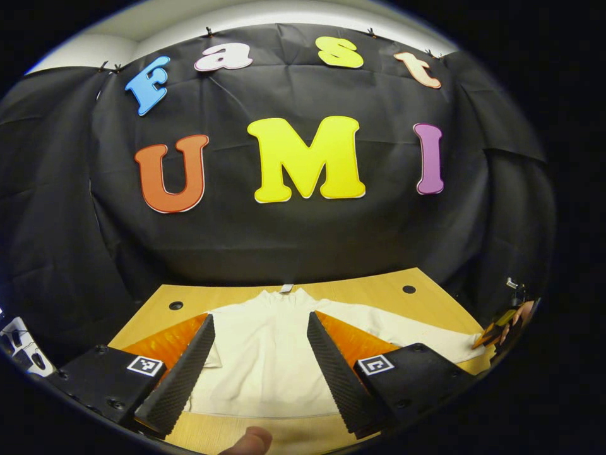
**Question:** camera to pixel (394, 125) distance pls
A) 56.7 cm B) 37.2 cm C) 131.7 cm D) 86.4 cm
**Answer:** A

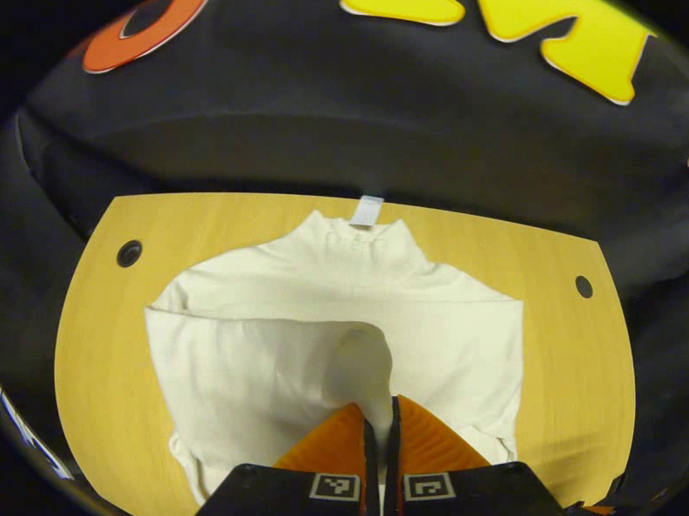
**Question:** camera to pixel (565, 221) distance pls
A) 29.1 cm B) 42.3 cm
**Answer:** B

